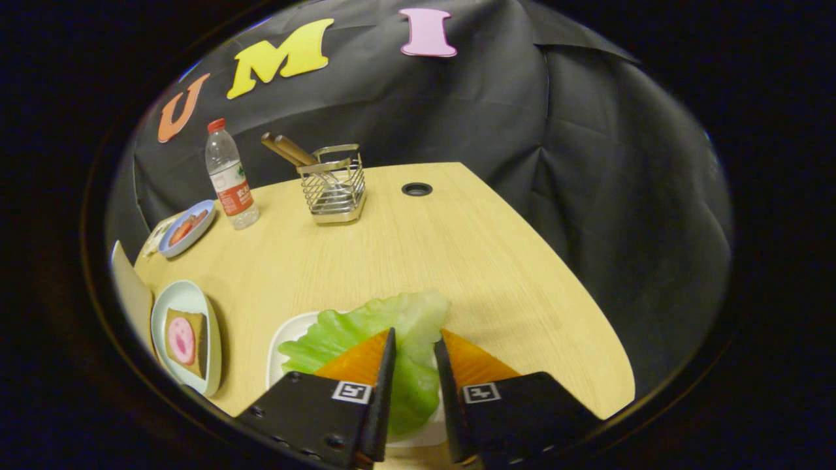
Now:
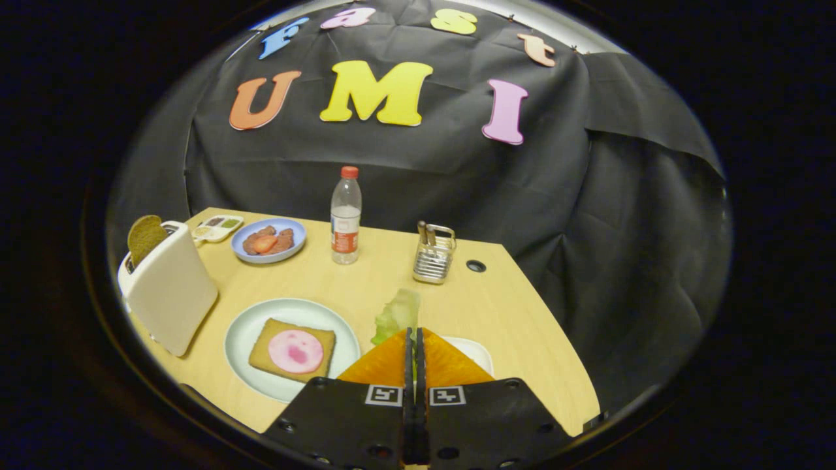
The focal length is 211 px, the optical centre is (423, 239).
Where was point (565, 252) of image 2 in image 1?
[550, 167]
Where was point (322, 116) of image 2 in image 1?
[229, 95]
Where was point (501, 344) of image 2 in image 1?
[450, 311]
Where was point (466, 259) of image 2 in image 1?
[401, 184]
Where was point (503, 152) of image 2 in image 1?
[437, 67]
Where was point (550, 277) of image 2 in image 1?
[539, 200]
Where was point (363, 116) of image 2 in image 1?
[266, 79]
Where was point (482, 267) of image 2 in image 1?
[427, 190]
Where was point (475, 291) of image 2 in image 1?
[411, 220]
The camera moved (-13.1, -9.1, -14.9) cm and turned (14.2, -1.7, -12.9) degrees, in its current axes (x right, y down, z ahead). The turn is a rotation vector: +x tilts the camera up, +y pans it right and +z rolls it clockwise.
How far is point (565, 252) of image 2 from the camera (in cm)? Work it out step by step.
Same point in image 1: (550, 167)
Lens distortion: too large to triangulate
Estimated depth: about 74.7 cm
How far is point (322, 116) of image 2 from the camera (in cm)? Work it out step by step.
Same point in image 1: (229, 95)
Lens distortion: too large to triangulate
Estimated depth: about 55.2 cm
